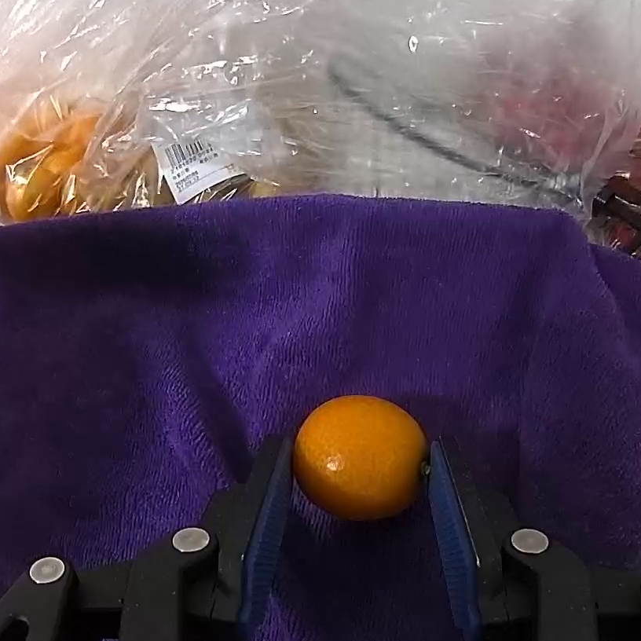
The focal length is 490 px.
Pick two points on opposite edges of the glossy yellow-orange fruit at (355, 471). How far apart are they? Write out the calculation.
Real size ≈ 3.0 cm
Edge pixels: (347, 518), (369, 397)
Size in the image = √((369 − 347)² + (518 − 397)²) = 123 px
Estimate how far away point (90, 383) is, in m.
0.154
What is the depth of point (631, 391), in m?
0.113
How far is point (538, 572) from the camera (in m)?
0.066
